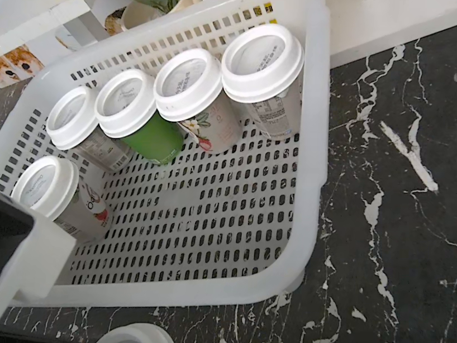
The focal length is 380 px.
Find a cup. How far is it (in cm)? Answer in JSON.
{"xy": [193, 103], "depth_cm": 32.8}
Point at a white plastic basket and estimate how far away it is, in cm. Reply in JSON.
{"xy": [212, 233], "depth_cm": 35.0}
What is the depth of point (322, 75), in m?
0.24
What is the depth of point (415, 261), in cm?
26.7
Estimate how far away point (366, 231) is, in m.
0.29
